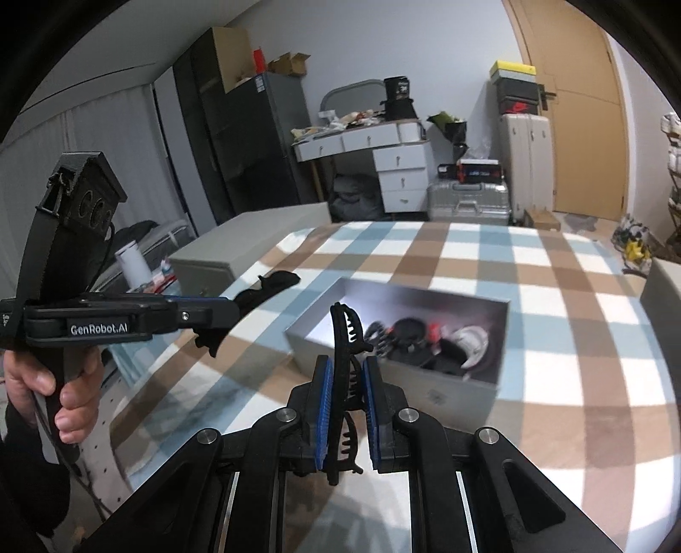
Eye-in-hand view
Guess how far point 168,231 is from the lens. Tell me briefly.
Close to 144.4 cm.

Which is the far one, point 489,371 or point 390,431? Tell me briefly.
Point 489,371 is further.

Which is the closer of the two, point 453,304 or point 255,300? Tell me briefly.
Point 255,300 is closer.

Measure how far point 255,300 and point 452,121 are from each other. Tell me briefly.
It comes to 181.6 cm.

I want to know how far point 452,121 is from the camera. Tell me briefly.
Roughly 135.6 cm.

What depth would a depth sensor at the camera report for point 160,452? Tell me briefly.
It's about 19.3 cm away.

